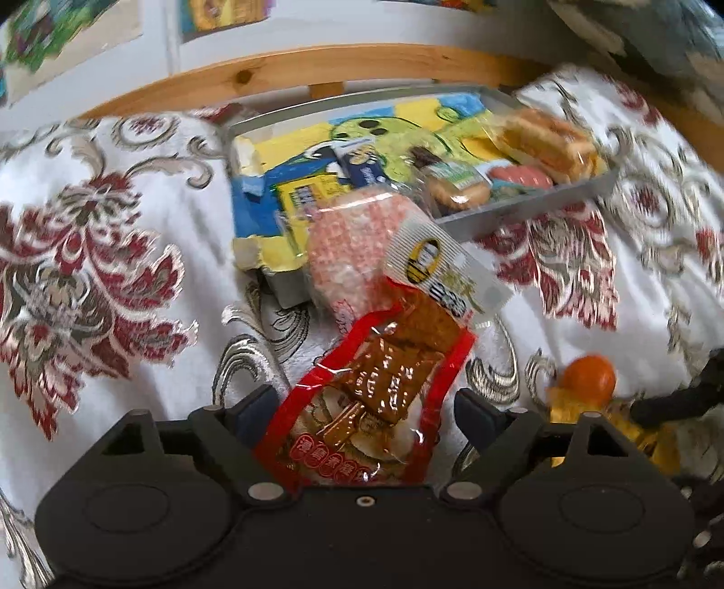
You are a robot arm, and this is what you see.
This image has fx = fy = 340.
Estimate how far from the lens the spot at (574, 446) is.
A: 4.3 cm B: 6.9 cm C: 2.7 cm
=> B
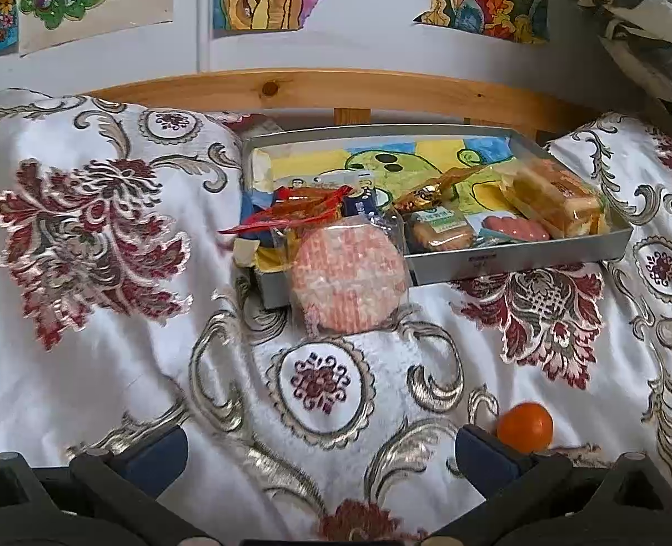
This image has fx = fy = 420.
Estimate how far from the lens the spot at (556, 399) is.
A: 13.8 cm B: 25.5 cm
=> B
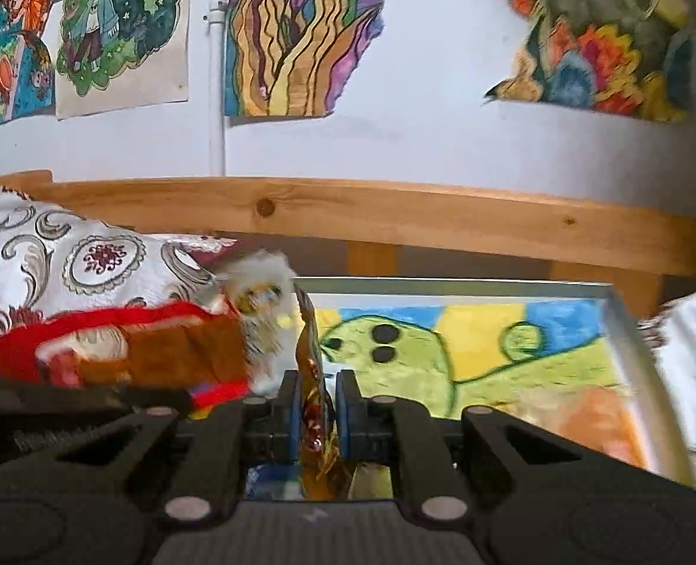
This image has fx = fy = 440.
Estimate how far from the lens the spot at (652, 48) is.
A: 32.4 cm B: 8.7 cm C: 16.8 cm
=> A
